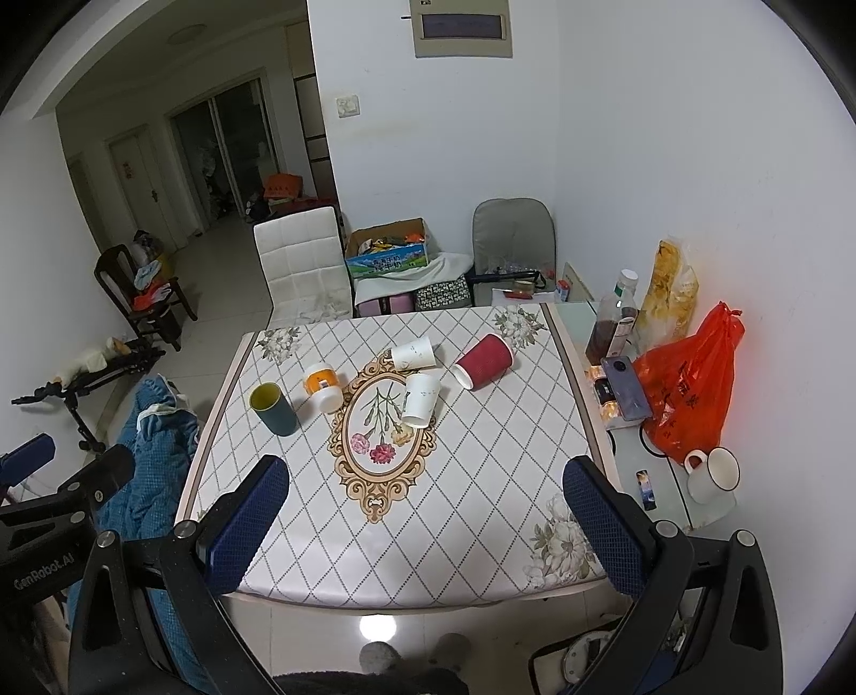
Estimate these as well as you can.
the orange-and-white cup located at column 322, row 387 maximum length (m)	0.11
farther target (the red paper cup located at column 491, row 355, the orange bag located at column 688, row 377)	red paper cup
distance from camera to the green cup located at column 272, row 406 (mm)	591
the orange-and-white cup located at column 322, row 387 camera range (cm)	67
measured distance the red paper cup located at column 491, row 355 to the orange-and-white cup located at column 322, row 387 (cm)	37
